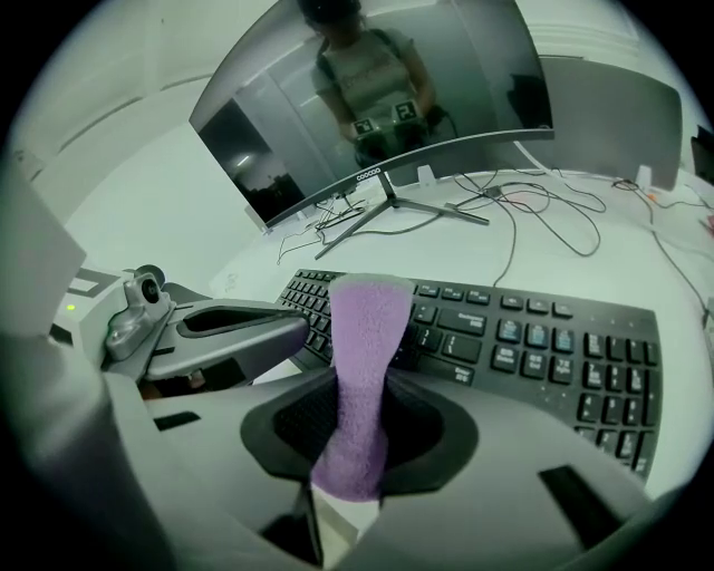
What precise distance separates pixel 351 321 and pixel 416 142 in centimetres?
27.2

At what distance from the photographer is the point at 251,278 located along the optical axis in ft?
1.770

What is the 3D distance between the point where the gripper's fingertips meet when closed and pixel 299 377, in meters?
0.035

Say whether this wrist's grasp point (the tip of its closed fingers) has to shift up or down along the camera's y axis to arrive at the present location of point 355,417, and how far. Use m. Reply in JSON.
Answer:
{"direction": "down", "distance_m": 0.026}

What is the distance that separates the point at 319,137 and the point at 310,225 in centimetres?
42.1

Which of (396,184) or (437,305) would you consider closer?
(437,305)

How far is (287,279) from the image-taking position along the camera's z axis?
0.375 m

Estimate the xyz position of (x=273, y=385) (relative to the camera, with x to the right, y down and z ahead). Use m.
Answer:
(-0.041, 0.047, 0.068)

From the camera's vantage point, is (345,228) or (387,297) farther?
(345,228)

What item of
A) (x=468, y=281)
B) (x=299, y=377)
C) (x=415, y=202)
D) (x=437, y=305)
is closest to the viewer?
(x=299, y=377)

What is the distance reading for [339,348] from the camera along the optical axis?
0.100m

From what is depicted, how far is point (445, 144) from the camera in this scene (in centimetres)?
19.0

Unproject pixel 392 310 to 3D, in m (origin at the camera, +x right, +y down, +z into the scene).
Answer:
(0.020, 0.016, 0.105)

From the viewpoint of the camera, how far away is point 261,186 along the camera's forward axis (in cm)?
32.0

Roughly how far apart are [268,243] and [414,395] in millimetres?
944

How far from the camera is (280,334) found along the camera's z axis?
9.7cm

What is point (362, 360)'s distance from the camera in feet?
0.309

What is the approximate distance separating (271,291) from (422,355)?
0.368 meters

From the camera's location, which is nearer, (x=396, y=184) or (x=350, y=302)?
(x=350, y=302)

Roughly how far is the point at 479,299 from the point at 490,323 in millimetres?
21

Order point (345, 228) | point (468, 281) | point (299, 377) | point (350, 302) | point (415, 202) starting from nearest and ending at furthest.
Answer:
point (299, 377) < point (350, 302) < point (468, 281) < point (415, 202) < point (345, 228)

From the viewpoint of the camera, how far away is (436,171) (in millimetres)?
368

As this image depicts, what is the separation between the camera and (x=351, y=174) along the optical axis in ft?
0.874

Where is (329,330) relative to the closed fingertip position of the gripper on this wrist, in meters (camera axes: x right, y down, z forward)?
(-0.025, -0.006, 0.063)

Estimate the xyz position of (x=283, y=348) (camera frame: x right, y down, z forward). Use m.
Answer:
(-0.050, 0.041, 0.101)

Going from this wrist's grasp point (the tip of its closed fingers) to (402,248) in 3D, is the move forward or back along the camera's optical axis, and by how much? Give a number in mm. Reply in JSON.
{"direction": "forward", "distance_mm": 149}

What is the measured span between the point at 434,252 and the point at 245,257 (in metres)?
1.062
